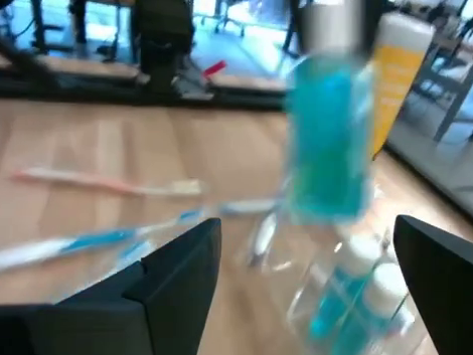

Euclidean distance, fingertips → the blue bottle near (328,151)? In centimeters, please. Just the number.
3.2
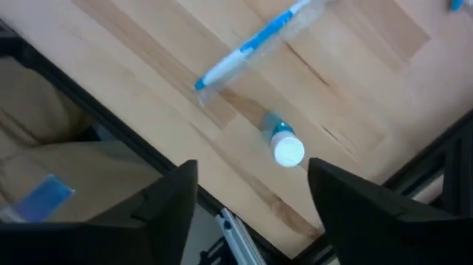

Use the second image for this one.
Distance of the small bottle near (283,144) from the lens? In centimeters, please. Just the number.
17.4
